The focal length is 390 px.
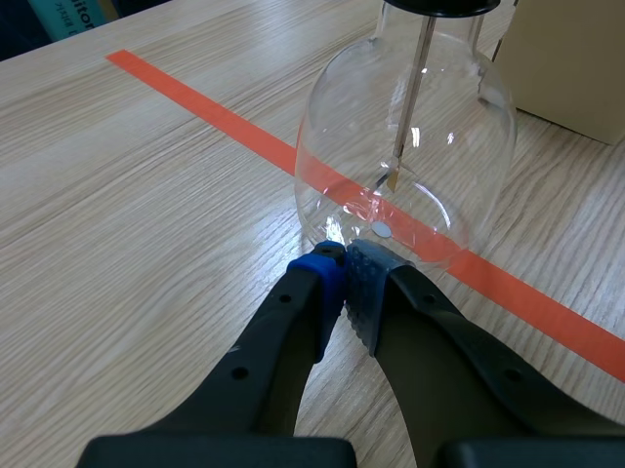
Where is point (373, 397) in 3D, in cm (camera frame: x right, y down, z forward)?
(2.3, 6.3, 15.5)

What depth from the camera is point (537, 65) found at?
252 mm

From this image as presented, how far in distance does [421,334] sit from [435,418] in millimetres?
18

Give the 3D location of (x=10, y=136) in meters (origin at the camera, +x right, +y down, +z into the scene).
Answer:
(-0.213, -0.074, 0.265)

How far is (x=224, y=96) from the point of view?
0.291 m

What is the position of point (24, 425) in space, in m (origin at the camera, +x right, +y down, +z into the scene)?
(-0.115, 0.073, 0.150)

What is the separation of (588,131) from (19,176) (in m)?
0.373

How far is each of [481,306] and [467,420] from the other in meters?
0.119

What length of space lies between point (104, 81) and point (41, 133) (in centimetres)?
7.1

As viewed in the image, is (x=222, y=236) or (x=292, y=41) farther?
(x=292, y=41)

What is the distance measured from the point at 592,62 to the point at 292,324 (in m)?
0.262

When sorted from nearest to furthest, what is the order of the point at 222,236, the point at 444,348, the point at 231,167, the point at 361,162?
the point at 444,348 → the point at 361,162 → the point at 222,236 → the point at 231,167

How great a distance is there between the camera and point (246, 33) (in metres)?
0.355

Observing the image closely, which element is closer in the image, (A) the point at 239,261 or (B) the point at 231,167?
(A) the point at 239,261

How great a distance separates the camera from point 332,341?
0.557 ft

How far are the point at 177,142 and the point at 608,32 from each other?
27.0 cm

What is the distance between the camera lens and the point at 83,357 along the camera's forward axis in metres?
0.167

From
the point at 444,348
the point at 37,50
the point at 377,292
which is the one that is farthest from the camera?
the point at 37,50

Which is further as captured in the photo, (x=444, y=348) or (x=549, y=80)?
(x=549, y=80)

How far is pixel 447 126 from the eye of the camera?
136 mm

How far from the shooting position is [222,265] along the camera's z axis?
196 mm

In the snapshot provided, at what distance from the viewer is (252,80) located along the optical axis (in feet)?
0.999

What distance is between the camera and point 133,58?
32.9 cm
